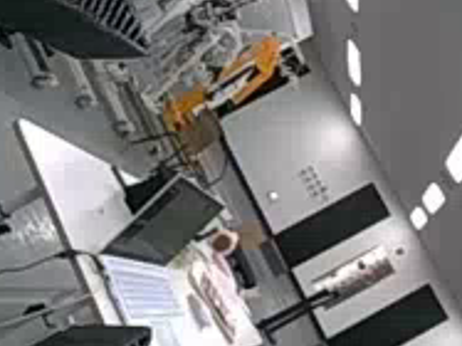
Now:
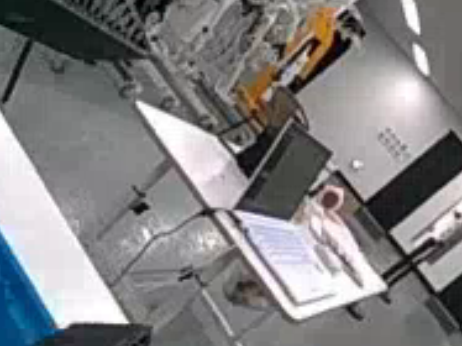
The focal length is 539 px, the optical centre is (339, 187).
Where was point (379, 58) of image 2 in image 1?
[314, 99]
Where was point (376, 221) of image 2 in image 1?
[281, 255]
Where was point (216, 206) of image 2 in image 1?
[80, 248]
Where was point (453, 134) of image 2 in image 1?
[372, 187]
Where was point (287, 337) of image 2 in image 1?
out of view
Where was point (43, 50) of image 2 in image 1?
out of view
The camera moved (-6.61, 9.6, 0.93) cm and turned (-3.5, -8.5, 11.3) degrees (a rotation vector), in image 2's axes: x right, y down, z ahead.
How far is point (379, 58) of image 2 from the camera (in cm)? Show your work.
In image 1: (314, 99)
Lens distortion: small
Corrected for the turn = (314, 99) rotated by (3.5, 8.5, -11.3) degrees = (374, 64)
Shift in y = 64 - 58 = 6 px, too small to triangulate
Estimated depth ≈ 913.3 cm
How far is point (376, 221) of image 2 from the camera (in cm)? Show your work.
In image 1: (281, 255)
Lens distortion: small
Corrected for the turn = (281, 255) rotated by (3.5, 8.5, -11.3) degrees = (372, 224)
Shift in x = 372 - 376 = -4 px, too small to triangulate
Estimated depth ≈ 919.5 cm
